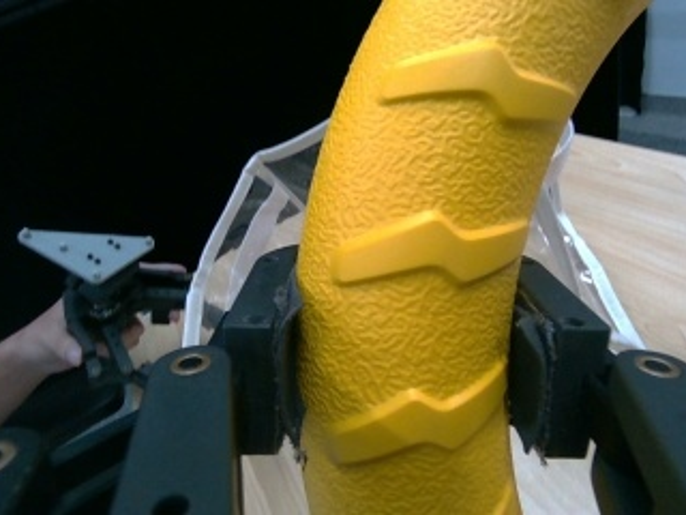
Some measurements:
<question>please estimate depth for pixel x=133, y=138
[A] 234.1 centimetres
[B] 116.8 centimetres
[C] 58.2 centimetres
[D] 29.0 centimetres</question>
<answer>[B]</answer>
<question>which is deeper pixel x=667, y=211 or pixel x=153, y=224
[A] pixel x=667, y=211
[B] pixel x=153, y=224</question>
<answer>[B]</answer>
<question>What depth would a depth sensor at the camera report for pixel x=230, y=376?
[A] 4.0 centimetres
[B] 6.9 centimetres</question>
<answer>[B]</answer>
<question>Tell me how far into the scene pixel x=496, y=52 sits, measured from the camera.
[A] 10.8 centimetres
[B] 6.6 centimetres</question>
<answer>[B]</answer>
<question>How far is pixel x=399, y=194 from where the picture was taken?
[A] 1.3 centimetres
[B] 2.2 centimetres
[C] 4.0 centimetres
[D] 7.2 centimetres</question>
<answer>[D]</answer>
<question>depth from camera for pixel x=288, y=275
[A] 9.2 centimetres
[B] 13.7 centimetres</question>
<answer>[A]</answer>
